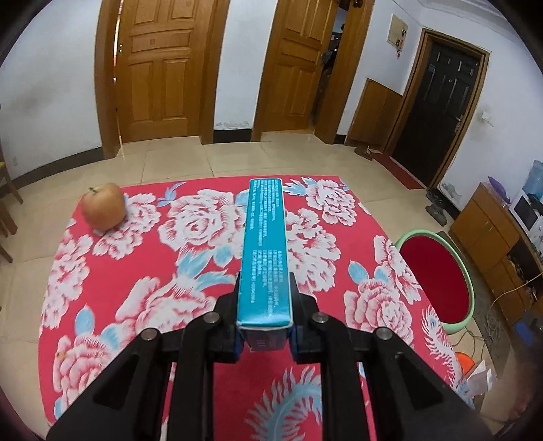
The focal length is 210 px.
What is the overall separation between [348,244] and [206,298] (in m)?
0.220

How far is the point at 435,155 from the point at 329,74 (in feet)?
5.347

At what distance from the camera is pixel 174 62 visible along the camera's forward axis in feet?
3.898

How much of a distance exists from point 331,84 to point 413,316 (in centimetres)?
233.9

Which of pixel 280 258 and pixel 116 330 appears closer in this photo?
pixel 280 258

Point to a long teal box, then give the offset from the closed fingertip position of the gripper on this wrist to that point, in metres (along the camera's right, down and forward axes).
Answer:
[265, 251], offset (-0.001, -0.023, -0.040)

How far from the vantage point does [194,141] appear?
1663mm

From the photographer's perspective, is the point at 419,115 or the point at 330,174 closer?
the point at 330,174

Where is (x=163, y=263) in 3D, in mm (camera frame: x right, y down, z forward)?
(-128, 47, 228)

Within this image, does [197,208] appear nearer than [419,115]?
Yes

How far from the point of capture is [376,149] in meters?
2.469

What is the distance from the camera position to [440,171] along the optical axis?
5.719 feet

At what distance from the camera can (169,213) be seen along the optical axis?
0.944 ft

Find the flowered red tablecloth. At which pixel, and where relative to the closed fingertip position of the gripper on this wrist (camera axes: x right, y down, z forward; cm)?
(142, 271), offset (-15.1, 2.2, 8.3)

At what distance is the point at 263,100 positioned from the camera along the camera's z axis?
157.3 centimetres

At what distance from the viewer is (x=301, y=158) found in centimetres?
174.9

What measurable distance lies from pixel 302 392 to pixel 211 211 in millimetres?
266

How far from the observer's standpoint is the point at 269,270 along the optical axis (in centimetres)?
8.5

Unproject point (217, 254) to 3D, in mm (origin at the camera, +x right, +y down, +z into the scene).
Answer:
(-64, 37, 253)

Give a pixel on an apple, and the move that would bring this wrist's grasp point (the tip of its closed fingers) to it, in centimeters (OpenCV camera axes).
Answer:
[104,210], offset (-21.7, -5.3, 8.2)
